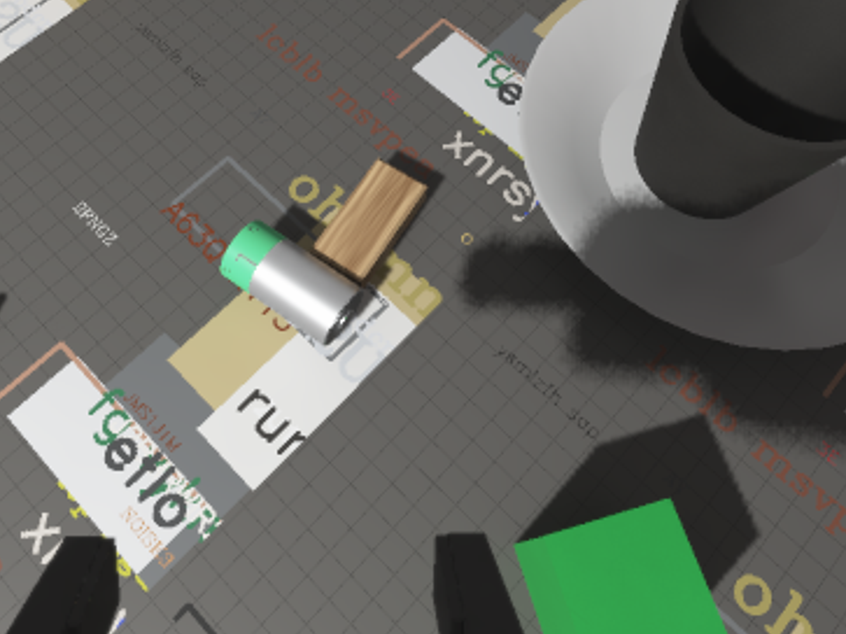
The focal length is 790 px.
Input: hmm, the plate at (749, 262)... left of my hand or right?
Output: Right
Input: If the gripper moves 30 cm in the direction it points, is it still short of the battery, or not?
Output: No
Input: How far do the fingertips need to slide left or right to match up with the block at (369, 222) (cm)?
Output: 2.4 cm to the right
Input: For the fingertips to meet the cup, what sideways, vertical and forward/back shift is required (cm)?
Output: 18.8 cm to the right, then 7.0 cm up, then 19.8 cm forward
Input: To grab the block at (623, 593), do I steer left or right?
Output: Right
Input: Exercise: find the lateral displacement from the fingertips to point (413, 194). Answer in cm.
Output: 4.3 cm to the right
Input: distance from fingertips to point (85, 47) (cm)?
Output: Around 28.8 cm
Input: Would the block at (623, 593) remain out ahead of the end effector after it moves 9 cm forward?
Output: No
